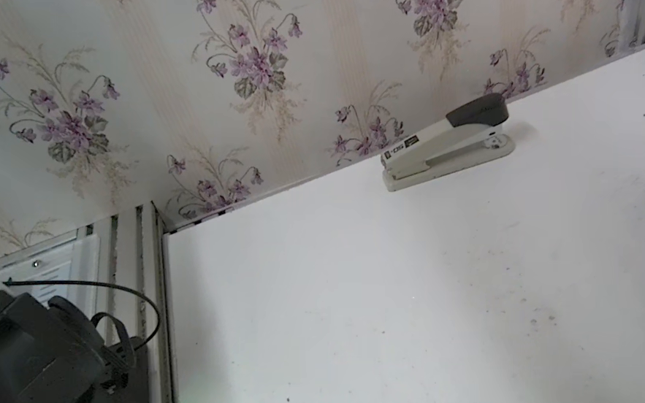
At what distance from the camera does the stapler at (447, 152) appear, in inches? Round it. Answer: 21 in
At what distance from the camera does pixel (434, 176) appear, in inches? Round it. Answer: 21 in
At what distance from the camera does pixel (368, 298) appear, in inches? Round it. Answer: 17 in
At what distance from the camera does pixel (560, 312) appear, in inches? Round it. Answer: 15 in
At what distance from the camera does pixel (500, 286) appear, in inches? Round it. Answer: 16 in
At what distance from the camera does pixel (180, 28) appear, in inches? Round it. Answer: 22 in
